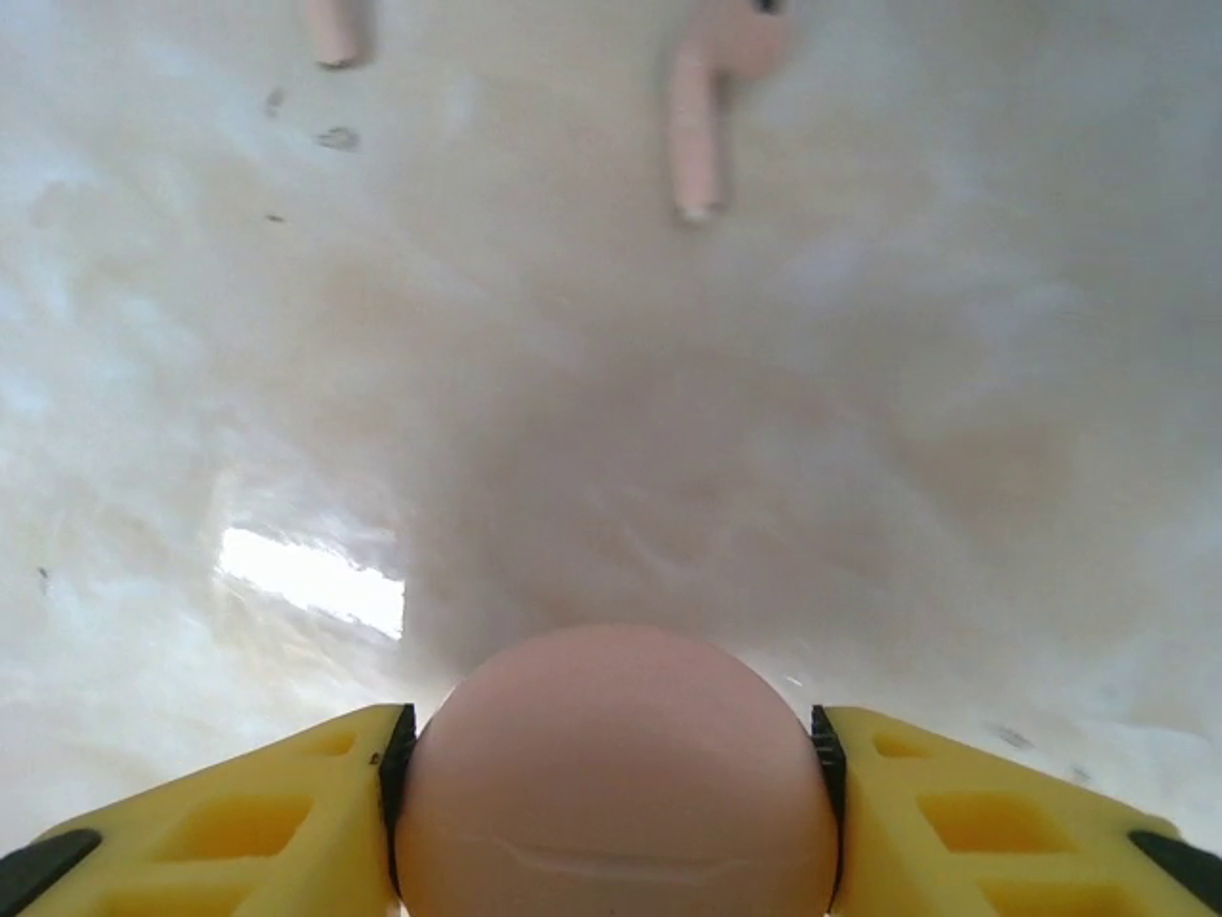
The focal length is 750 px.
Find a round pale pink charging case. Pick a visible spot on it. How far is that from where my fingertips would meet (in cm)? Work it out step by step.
Where the fingertips would meet: at (616, 750), depth ~ 9.3 cm
Round pale pink charging case: at (613, 768), depth ~ 7.3 cm
Forward = object depth - fingertip depth = 7.3 - 9.3 = -2.0 cm
Right of the fingertips ~ 0.0 cm
Down from the fingertips ~ -0.6 cm
Distance = sqrt(forward**2 + right**2 + down**2) = sqrt((-2.0)**2 + 0.0**2 + (-0.6)**2) = 2.1 cm
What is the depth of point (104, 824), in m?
0.065
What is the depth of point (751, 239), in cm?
10.6
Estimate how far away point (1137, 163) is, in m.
0.103
